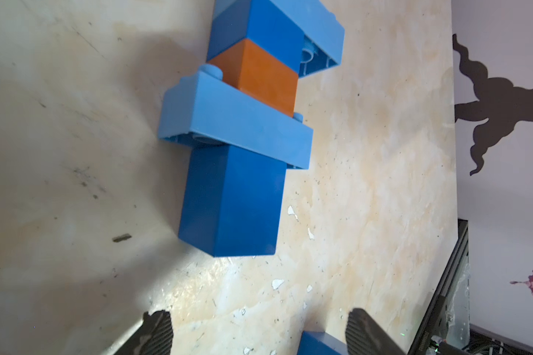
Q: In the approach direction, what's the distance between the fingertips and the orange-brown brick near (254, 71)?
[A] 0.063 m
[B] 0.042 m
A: B
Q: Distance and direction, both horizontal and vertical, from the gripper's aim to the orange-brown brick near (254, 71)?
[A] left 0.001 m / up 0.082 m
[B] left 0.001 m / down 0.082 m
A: A
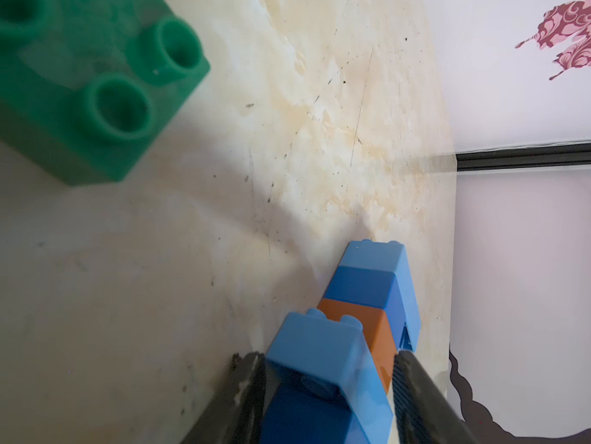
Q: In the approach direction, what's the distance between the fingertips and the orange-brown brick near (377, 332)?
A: 0.019 m.
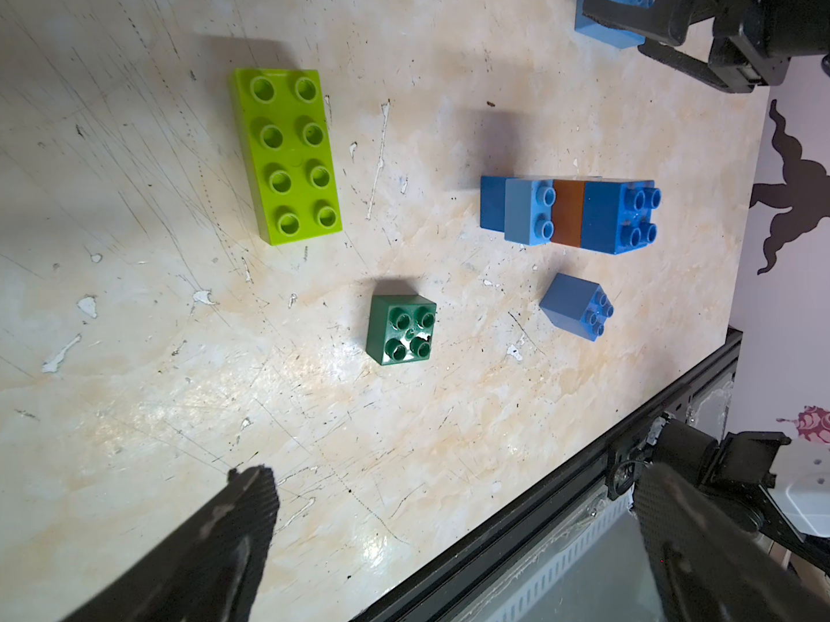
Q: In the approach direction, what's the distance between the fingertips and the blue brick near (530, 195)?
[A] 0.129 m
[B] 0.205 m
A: A
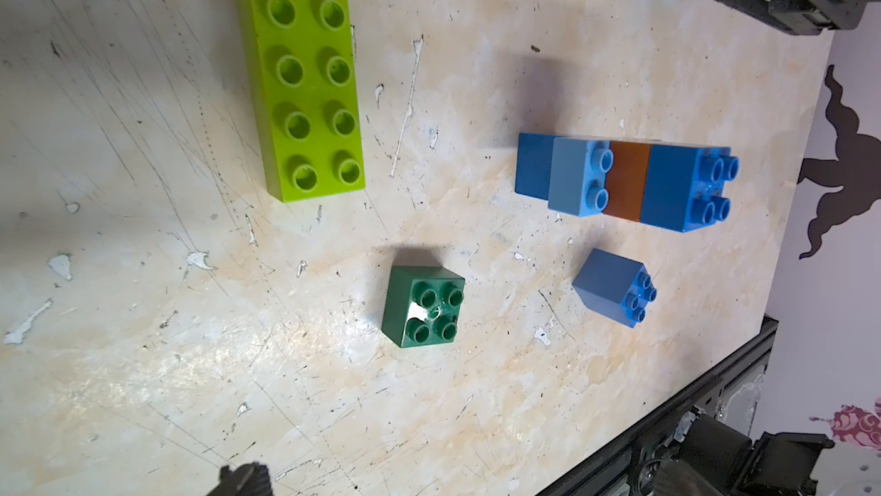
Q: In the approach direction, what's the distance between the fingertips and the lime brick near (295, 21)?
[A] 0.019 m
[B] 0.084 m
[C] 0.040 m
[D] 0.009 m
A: B
